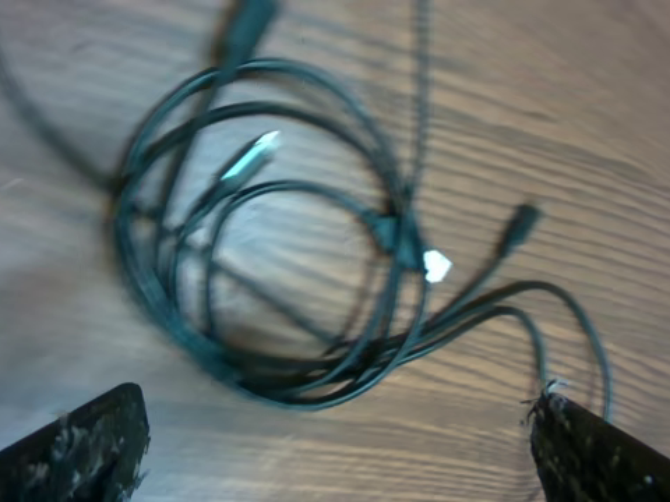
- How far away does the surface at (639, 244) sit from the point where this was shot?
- Close to 30.6 cm.
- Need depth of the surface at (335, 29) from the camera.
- 20.7 cm from the camera.
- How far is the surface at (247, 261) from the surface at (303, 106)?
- ~7.3 cm
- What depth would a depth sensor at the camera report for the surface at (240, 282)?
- 19.7 cm from the camera.
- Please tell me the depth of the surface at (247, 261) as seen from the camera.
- 19.8 cm or so.
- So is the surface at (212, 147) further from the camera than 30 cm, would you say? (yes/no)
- no
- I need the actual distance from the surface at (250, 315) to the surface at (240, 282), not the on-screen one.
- I get 1.6 cm.
